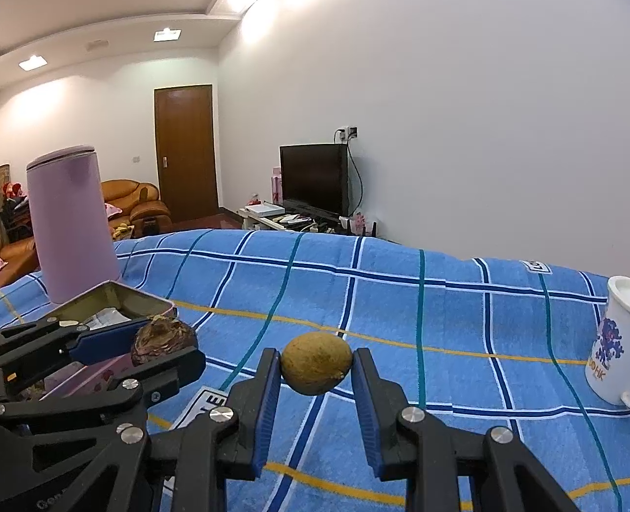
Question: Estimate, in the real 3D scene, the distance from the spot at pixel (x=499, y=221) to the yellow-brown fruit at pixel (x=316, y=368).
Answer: 1.26 meters

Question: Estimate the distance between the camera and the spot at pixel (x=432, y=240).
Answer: 1.42 meters

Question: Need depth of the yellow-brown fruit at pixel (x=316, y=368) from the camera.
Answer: 0.11 meters

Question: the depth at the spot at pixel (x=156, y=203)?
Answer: 3.27 meters

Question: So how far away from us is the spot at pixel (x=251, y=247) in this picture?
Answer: 0.39 meters

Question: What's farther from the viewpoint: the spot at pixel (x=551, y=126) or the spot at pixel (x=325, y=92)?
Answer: the spot at pixel (x=325, y=92)

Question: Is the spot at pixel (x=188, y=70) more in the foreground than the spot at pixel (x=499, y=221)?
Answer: no

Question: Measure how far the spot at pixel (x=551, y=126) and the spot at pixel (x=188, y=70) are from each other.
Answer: 4.48 meters

